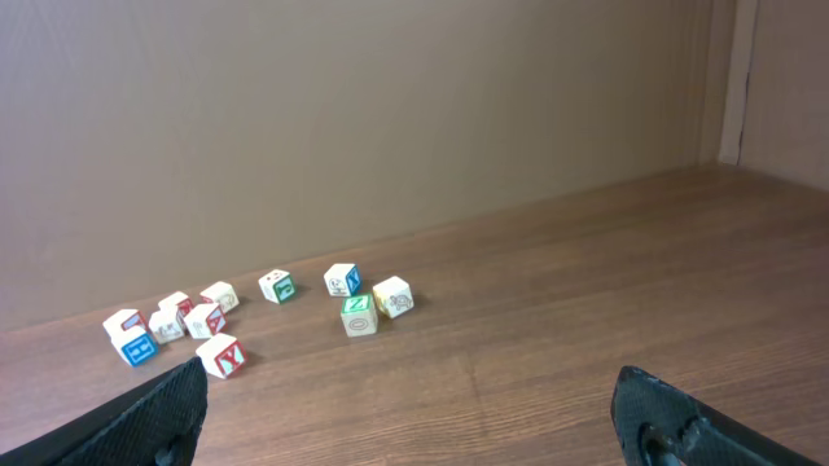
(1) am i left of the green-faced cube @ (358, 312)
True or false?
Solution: False
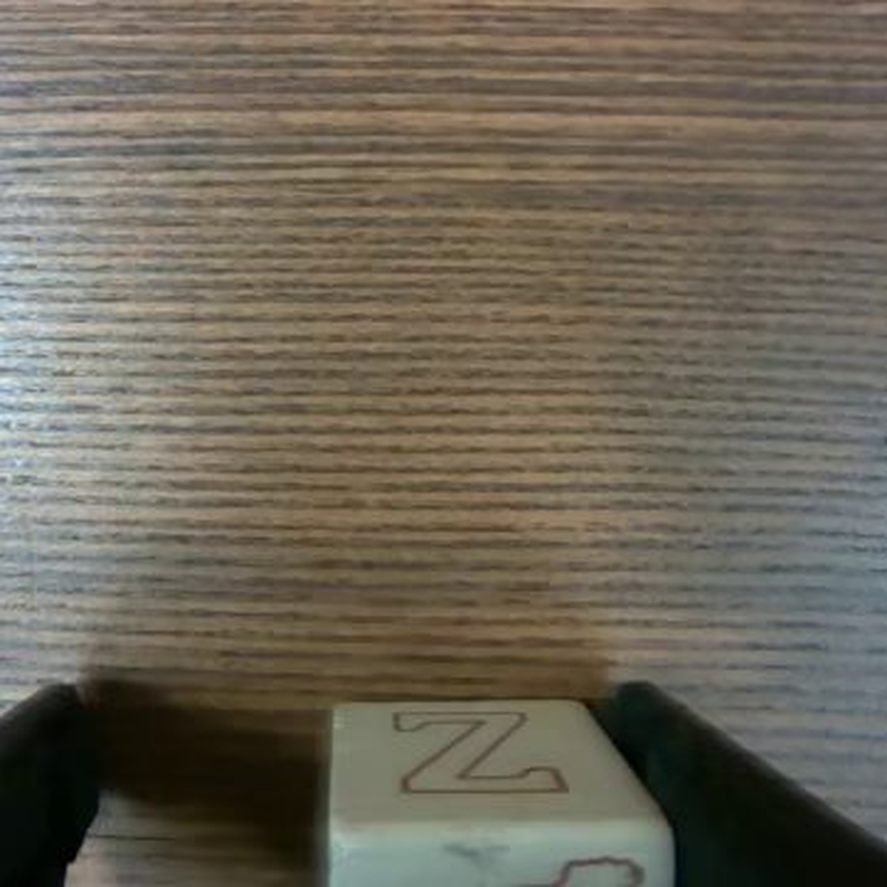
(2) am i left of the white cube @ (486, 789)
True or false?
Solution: True
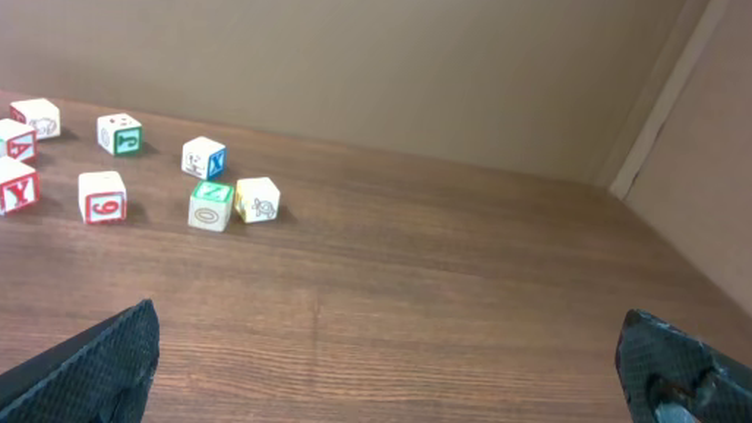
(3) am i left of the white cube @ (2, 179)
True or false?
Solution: False
